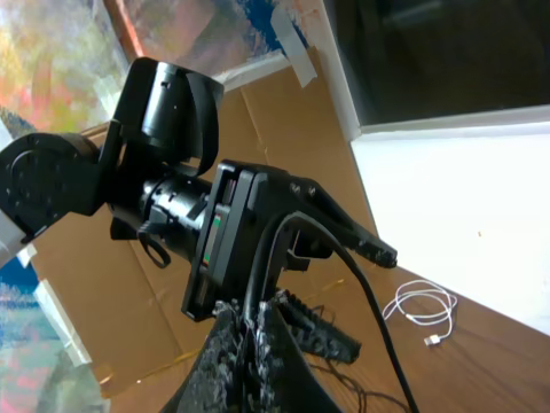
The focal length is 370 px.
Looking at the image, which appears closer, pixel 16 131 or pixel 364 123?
pixel 16 131

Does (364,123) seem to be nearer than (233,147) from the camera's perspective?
No

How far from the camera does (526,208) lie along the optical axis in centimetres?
60.3

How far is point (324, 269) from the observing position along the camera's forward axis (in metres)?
1.020

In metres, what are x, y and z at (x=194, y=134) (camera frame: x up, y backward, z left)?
(0.050, -0.257, 0.057)

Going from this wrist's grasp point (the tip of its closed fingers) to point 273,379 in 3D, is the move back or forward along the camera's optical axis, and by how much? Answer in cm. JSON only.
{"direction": "back", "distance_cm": 2.7}

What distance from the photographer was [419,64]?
0.754 metres

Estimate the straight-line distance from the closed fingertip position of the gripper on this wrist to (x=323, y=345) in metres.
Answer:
0.128

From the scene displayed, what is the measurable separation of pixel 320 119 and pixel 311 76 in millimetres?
109

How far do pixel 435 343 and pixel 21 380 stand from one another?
0.916 meters

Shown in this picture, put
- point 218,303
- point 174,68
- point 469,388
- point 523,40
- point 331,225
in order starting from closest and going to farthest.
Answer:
point 331,225, point 218,303, point 174,68, point 523,40, point 469,388

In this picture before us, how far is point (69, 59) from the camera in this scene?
2.468 ft

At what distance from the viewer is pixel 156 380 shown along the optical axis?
0.885m

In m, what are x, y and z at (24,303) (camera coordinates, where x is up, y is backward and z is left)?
(-0.223, -0.805, 0.576)

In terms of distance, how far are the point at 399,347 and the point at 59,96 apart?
86.6cm

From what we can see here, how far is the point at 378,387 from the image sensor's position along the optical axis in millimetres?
662

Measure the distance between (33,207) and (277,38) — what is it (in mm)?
795

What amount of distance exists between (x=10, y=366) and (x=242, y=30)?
0.954 m

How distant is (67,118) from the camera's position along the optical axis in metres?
0.769

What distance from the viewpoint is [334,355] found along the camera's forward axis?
205 millimetres

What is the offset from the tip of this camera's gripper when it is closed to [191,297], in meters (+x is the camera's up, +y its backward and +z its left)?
(-0.020, -0.125, 0.041)

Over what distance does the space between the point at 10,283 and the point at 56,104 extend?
0.417 m

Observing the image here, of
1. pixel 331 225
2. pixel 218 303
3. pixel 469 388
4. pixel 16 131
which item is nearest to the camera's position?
pixel 331 225

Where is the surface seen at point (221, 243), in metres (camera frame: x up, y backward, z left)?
(-0.020, -0.203, 0.030)

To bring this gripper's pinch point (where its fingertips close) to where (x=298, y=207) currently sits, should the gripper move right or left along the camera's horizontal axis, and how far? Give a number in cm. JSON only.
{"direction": "right", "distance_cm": 2.0}

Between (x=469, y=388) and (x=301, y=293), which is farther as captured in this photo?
(x=301, y=293)

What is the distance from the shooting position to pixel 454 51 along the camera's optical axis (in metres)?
0.667
